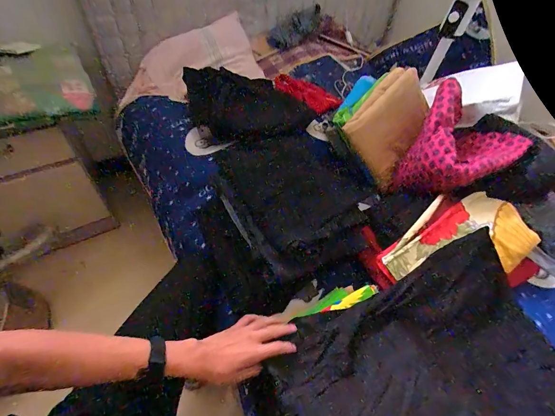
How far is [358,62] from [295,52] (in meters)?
0.31

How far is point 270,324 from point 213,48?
1.19m

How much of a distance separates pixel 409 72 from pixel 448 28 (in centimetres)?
49.0

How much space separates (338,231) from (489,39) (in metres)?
1.15

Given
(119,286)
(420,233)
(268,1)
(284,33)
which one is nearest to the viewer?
(119,286)

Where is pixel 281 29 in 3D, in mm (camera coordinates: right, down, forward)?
(16, -812, 1336)

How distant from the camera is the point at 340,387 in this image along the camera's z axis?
55.5 cm

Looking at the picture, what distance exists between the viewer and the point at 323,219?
0.82 metres

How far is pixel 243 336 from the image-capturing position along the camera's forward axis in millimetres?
519

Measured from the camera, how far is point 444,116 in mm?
746

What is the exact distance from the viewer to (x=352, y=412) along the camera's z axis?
1.743 feet

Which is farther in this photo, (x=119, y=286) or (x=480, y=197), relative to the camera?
(x=480, y=197)

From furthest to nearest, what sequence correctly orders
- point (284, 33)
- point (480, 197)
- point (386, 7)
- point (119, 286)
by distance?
point (386, 7) > point (284, 33) > point (480, 197) > point (119, 286)

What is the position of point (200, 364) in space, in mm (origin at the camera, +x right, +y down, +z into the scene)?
(-124, 253, 473)

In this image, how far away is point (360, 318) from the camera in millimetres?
592

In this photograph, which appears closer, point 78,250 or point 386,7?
point 78,250

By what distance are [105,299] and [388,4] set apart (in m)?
1.87

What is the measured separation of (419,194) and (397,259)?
222mm

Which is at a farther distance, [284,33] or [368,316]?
[284,33]

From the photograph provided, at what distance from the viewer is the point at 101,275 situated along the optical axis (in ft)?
1.95

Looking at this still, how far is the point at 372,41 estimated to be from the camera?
1.75 m

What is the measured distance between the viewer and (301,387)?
0.57 m

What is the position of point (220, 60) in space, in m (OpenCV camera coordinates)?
(-0.257, -0.661, 1.320)
